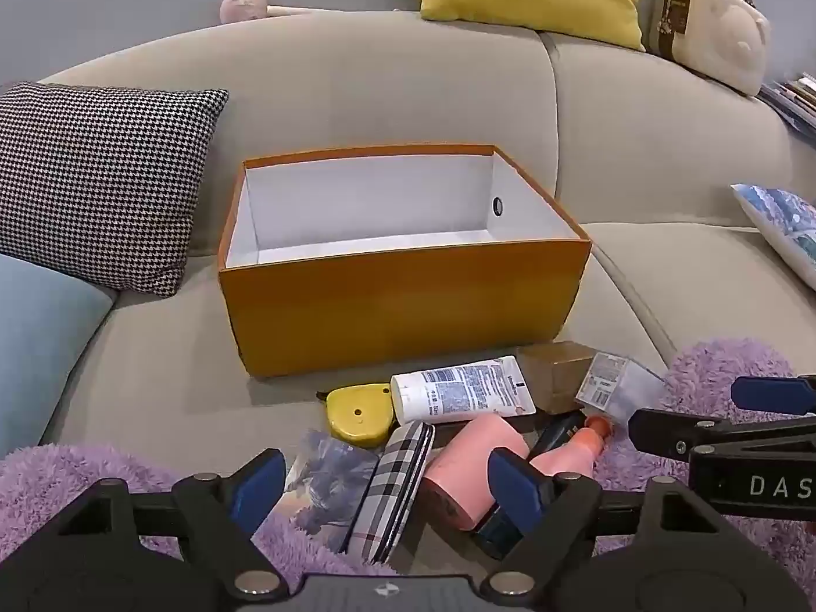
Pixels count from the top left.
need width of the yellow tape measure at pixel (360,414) around 4.9 cm
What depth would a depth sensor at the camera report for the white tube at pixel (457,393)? around 32.2 cm
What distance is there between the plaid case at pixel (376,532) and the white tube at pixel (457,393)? around 12.3 cm
